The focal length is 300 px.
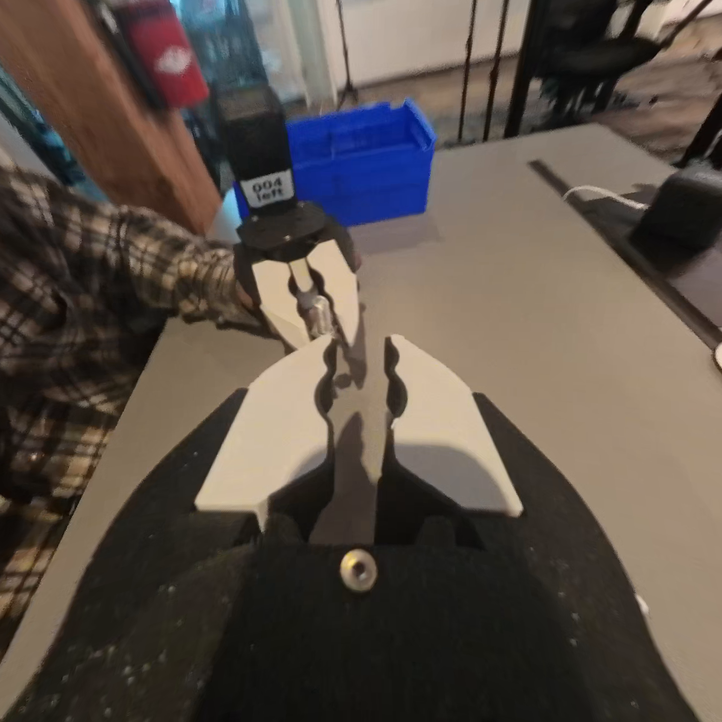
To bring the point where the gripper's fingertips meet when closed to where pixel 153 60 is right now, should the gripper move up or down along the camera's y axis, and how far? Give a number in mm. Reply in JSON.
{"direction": "up", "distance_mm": 519}

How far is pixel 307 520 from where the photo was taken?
22.3cm

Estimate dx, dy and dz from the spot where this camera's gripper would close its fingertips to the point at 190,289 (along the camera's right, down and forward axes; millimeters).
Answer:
(-203, -75, 216)

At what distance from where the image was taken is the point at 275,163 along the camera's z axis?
8.76 inches

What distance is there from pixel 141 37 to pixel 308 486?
0.81 metres

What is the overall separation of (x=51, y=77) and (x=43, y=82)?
22 mm

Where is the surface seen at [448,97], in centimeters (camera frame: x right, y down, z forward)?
(92.8, -280.5, 323.0)

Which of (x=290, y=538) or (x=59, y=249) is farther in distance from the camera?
(x=59, y=249)

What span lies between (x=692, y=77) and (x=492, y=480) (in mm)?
4604

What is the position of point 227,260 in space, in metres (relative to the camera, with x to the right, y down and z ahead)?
(-0.145, -0.109, 0.330)

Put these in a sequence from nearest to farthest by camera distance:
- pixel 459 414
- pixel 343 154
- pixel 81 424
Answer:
pixel 459 414
pixel 81 424
pixel 343 154

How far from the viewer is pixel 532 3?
84.9cm

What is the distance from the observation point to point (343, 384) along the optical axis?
30.9 cm

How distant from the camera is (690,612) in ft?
0.57

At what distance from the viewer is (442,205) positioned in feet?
1.61

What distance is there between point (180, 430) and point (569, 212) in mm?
568

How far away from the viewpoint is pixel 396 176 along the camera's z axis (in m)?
0.43

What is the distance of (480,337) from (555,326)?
0.08 metres

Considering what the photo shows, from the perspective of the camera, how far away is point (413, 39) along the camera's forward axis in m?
3.63

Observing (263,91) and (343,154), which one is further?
(343,154)

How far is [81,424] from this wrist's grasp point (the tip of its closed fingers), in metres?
0.34

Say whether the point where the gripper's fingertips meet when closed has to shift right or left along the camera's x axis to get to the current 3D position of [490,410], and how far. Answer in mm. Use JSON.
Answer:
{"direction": "right", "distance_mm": 37}

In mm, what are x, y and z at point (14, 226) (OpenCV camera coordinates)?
(-350, -136, 305)

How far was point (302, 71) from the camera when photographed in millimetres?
3647

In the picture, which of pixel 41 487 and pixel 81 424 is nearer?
pixel 41 487

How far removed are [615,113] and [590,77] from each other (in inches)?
43.41

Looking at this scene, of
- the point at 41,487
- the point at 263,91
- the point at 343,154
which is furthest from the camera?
the point at 343,154
